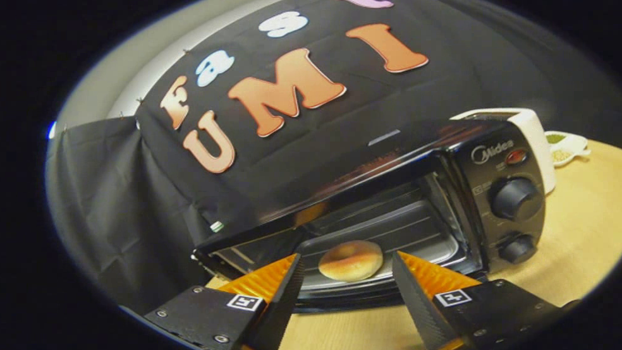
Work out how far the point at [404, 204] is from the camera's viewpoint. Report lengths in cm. 30.3 centimeters
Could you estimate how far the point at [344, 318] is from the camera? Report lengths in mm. 205 millimeters
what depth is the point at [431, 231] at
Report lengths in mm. 197 millimeters
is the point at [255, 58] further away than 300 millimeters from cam yes
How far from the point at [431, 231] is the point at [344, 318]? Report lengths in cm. 17.4 centimeters
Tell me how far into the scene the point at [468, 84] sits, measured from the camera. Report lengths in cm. 47.9 centimeters
